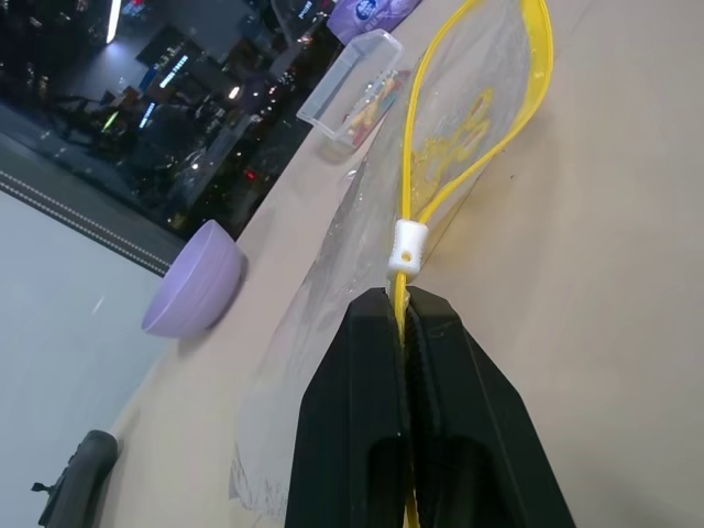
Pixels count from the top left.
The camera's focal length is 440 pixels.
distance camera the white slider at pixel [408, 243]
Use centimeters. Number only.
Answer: 9.2
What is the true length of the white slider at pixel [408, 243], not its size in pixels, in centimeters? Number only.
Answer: 1.1
